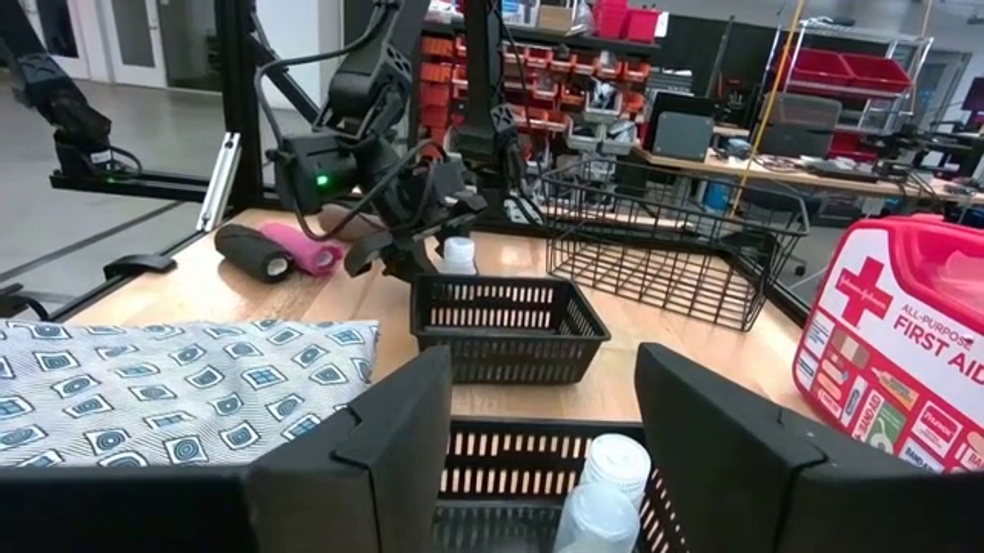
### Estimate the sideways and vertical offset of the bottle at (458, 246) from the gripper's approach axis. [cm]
5.3 centimetres to the left, 9.6 centimetres down

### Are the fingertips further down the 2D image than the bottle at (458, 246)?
yes

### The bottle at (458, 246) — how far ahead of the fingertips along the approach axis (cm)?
42.4 centimetres

